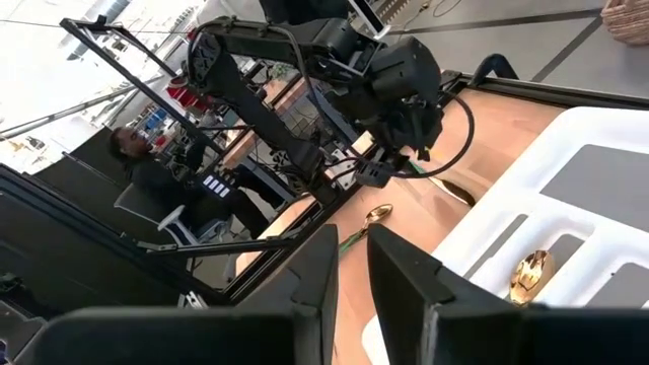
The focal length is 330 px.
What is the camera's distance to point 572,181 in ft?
1.273

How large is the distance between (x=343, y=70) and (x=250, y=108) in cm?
24.5

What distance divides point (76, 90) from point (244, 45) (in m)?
4.371

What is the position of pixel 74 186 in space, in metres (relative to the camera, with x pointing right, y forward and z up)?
(-2.464, 3.221, -0.039)

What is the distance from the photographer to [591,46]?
5.557 ft

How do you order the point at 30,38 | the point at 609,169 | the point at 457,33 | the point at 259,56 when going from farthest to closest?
the point at 30,38
the point at 457,33
the point at 259,56
the point at 609,169

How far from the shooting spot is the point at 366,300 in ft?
1.648

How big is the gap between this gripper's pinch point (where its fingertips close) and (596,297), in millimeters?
309

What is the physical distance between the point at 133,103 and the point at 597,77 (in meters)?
4.588

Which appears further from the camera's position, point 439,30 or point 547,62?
point 439,30

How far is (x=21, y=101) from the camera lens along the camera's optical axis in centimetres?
347.8

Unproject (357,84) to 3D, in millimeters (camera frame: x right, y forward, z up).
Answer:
(43, 419, 124)

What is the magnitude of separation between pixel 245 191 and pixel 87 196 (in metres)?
2.033

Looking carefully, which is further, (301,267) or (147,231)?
(147,231)

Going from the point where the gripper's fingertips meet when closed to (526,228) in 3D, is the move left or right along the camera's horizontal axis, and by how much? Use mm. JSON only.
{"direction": "right", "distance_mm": 219}

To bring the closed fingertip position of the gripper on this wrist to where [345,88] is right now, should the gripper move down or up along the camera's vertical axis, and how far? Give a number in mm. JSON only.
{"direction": "up", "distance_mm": 142}

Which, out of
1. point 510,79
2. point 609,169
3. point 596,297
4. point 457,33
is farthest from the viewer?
point 457,33

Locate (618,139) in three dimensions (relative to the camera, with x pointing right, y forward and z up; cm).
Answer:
(33.7, 37.2, 4.9)

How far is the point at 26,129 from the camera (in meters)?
3.473

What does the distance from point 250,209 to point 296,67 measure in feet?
6.296

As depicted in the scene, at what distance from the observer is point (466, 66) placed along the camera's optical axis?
95.97 inches

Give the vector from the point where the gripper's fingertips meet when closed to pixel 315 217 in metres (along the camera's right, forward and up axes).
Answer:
(-0.027, 0.620, -0.060)

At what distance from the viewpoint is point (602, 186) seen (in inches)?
14.18

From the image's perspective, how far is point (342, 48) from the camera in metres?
0.404

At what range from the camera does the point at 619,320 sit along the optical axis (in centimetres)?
3.4

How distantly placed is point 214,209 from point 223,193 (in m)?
0.231
